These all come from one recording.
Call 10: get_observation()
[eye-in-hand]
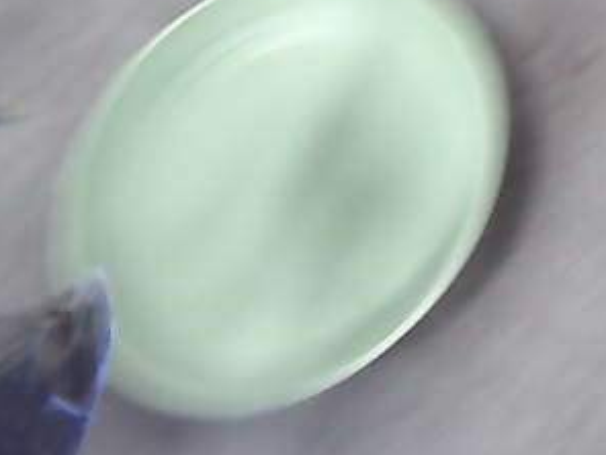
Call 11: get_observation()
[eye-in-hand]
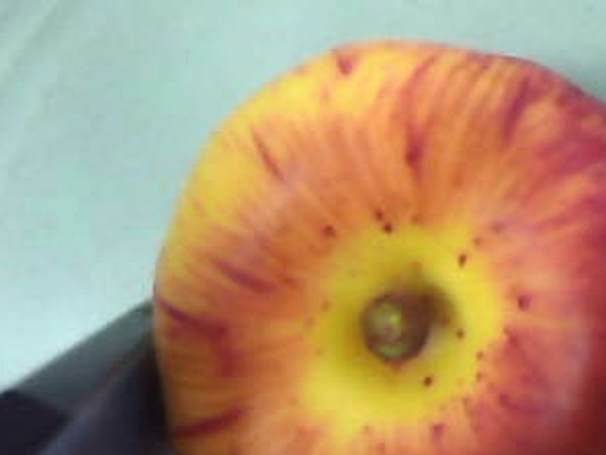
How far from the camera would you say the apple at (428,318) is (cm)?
10.1 centimeters.
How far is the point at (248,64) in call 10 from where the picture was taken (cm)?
45.7 centimeters.
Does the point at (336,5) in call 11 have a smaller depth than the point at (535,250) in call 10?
Yes.
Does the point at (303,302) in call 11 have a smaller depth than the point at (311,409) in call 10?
Yes.
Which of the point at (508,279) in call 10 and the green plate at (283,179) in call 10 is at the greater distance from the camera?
The green plate at (283,179) in call 10.
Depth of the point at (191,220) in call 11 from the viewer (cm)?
10.6 centimeters.
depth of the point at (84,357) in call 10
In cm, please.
12.7 centimeters.
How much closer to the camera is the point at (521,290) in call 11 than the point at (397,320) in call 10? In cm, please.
27.1 centimeters.
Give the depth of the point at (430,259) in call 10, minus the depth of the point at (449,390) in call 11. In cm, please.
27.8 centimeters.
